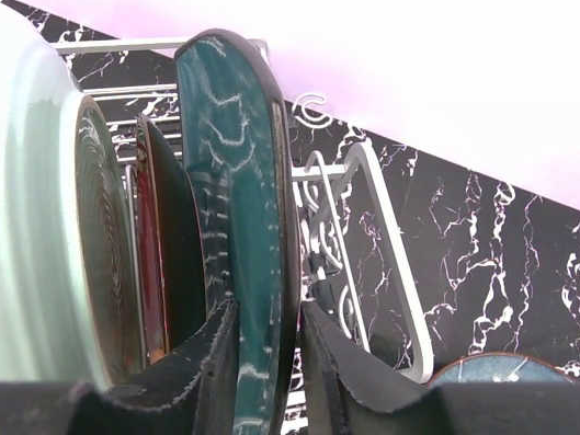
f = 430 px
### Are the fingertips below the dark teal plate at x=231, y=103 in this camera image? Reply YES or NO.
YES.

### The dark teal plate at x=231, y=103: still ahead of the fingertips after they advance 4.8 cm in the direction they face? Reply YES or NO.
YES.

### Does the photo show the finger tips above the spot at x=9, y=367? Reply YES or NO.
YES.

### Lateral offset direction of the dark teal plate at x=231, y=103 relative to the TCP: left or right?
left

